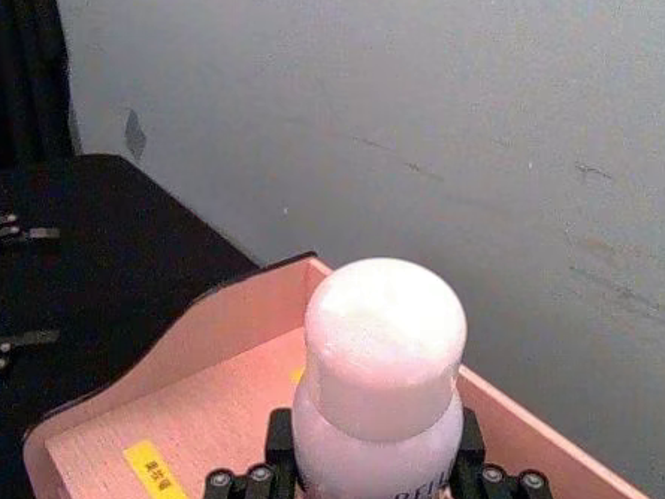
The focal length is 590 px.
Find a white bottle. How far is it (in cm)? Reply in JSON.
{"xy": [375, 410], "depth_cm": 11.7}
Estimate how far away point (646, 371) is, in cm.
32.7
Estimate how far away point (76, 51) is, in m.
0.86
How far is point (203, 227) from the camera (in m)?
0.68
